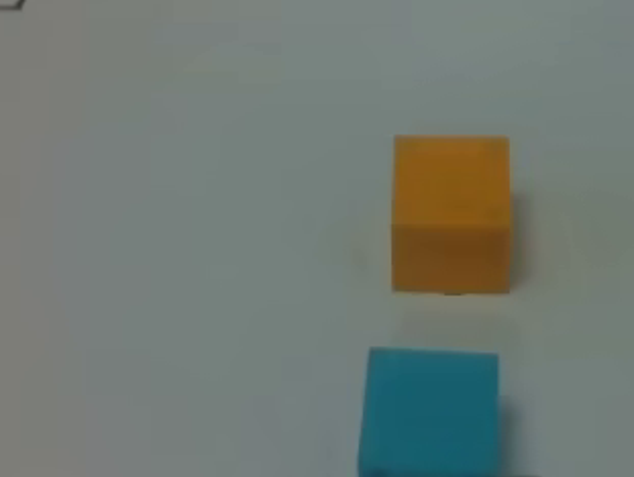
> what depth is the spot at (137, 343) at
43.5 centimeters
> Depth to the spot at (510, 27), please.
52.2 centimeters
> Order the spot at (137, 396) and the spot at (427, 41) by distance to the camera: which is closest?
the spot at (137, 396)
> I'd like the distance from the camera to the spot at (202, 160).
48.6 centimeters
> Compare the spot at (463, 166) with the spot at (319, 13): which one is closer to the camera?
the spot at (463, 166)
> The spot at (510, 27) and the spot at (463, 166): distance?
11.9 centimeters
